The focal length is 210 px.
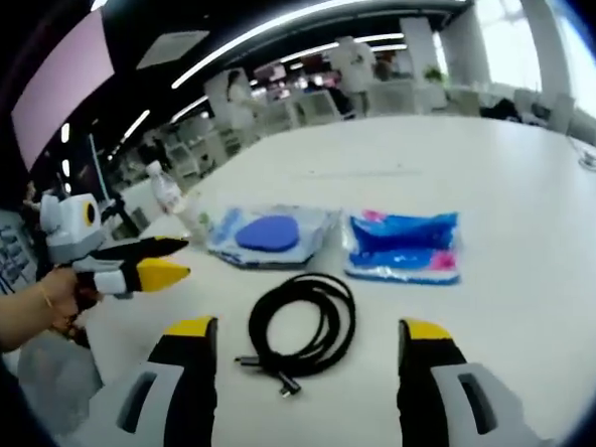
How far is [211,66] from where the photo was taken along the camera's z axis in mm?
4208

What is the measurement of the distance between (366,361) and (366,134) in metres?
0.670

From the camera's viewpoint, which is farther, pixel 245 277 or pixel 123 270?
pixel 245 277

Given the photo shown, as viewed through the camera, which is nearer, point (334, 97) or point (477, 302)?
point (477, 302)

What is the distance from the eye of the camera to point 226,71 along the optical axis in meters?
4.332

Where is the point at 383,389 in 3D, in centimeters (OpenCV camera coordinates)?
(6.7, 13.2, 12.2)

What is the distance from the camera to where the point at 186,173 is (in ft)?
9.582

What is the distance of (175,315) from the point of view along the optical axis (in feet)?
0.813

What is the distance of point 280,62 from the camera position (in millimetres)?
2670

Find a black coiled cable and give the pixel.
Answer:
[304, 330]

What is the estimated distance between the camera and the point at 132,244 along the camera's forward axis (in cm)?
20.6

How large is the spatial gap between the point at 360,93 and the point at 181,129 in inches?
194.84

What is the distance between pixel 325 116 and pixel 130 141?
17.833 feet

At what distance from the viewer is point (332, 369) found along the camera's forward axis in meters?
0.150

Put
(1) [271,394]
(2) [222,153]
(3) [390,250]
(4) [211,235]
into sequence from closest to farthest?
(1) [271,394] < (3) [390,250] < (4) [211,235] < (2) [222,153]

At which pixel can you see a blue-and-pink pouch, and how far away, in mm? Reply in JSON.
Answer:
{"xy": [403, 246], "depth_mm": 221}

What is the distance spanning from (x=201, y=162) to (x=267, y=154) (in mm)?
2884

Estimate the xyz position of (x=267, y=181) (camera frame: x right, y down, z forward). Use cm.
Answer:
(-7.9, -10.8, 54.0)

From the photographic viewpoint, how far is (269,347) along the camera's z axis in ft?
0.597
